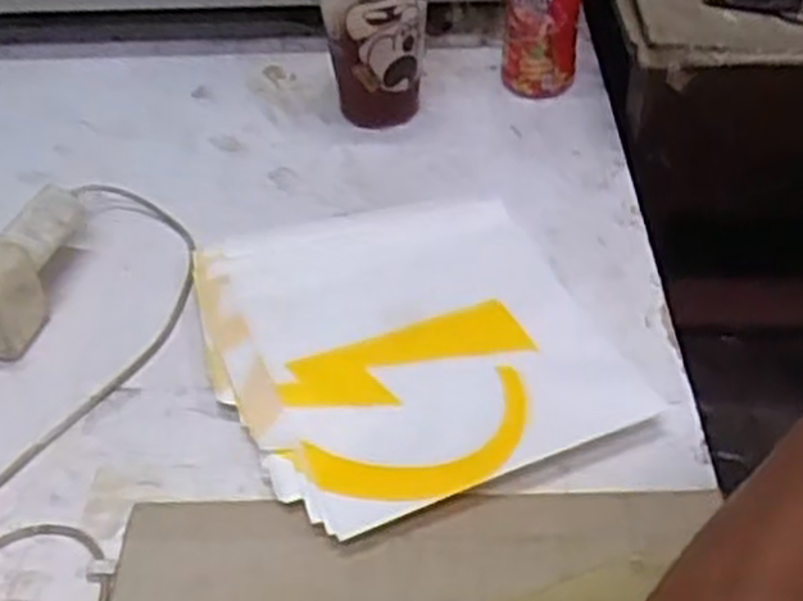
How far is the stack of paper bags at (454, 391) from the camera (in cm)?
52.9
